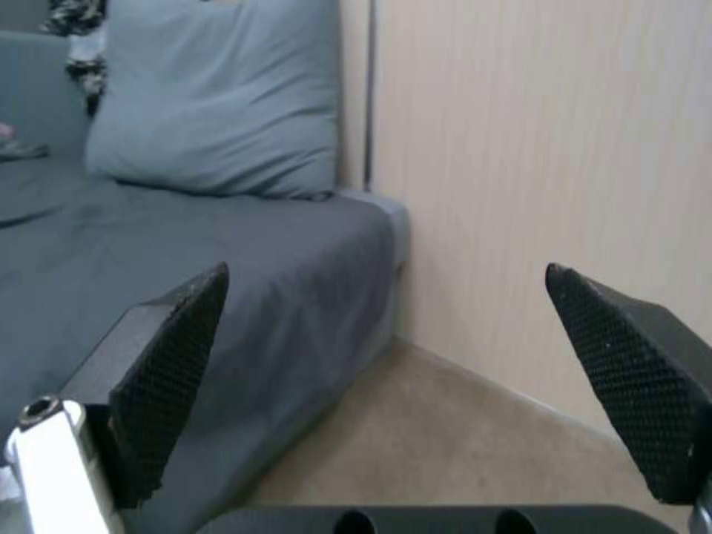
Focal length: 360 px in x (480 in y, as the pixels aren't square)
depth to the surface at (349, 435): 71 centimeters
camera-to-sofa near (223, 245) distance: 58 centimeters
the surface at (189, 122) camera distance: 84 centimeters
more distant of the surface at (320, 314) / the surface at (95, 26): the surface at (95, 26)
